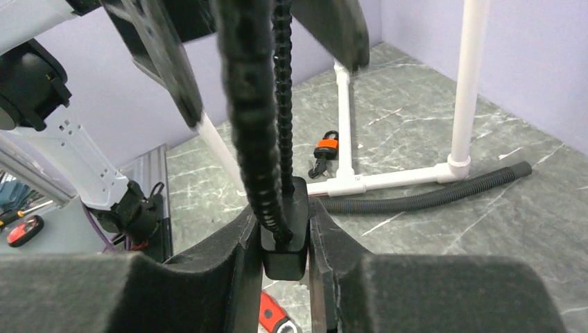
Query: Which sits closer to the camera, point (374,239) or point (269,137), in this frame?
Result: That would be point (269,137).
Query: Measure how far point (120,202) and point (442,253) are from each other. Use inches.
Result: About 21.3 in.
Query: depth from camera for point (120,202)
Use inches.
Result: The depth is 21.0 in.
